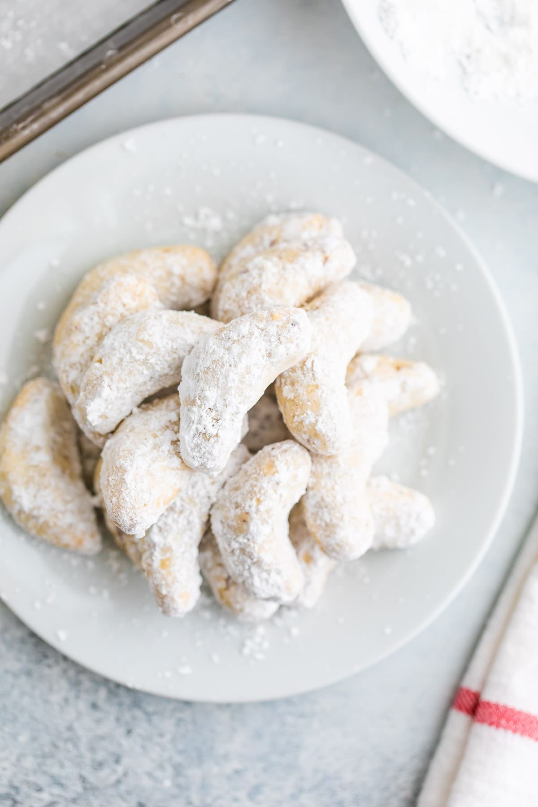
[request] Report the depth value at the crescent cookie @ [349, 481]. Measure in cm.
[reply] Roughly 40 cm from the viewpoint.
